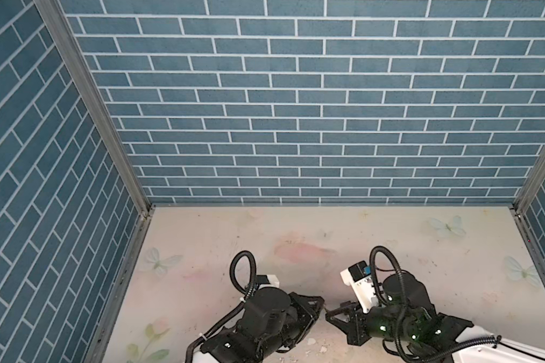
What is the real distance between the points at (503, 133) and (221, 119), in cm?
75.8
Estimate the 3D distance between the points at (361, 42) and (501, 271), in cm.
70.1
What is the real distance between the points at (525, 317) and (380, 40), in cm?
76.0
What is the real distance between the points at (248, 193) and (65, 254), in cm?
52.7
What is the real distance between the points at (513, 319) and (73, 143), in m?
1.144
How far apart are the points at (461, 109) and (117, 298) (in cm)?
103.8
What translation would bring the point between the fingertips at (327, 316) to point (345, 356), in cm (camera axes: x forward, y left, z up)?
11.7, -4.5, -11.5
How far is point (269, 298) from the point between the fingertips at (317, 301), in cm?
20.7
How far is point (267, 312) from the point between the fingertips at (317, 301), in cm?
22.7
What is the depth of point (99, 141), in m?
1.036
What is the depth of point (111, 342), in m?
0.950
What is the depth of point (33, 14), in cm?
79.7
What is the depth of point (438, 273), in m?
1.082
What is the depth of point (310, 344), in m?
0.941
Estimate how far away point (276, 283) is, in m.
0.786
